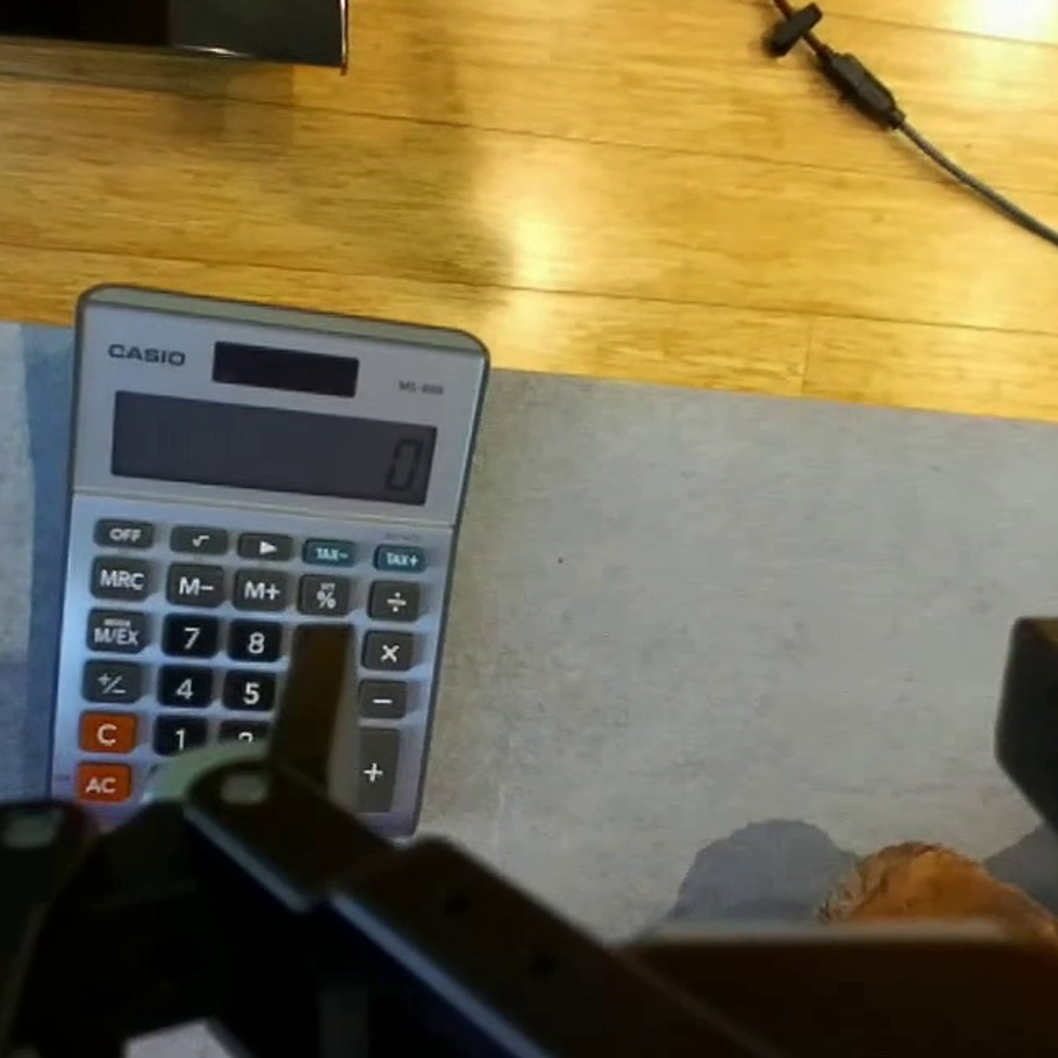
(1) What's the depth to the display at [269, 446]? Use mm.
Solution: Measured from the camera, the display at [269, 446] is 310 millimetres away.
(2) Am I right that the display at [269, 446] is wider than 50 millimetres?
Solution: No.
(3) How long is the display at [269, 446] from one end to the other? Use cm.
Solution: Tip to tip, the display at [269, 446] measures about 8.2 centimetres.
